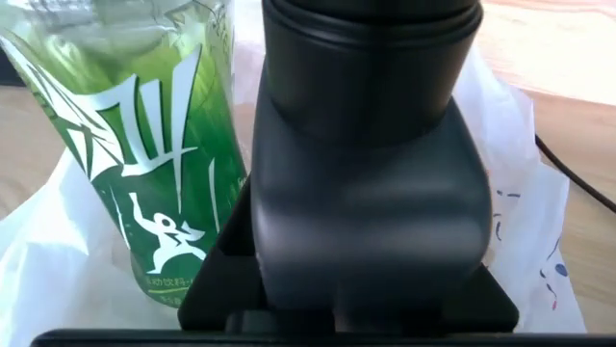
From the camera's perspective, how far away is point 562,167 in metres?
0.291

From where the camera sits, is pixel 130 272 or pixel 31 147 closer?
pixel 130 272

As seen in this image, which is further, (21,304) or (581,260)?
(581,260)

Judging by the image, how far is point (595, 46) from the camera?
0.327 meters

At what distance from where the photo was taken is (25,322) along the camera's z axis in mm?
108

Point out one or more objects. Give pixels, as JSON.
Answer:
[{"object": "black housing", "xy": [366, 193]}]

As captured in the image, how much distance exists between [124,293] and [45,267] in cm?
3.3

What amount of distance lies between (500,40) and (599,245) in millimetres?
239

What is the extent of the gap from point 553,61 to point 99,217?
1.449ft

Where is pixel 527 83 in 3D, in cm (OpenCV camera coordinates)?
(25.7, -10.6, 36.9)

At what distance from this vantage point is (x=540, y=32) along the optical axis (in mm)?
337

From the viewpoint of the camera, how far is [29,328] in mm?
108

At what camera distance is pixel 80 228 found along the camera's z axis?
12.5cm

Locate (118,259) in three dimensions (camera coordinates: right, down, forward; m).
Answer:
(-0.081, 0.037, 0.135)

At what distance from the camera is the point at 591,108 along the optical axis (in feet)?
1.167

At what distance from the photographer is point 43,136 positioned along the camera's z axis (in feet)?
1.014

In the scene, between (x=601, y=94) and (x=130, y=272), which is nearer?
(x=130, y=272)
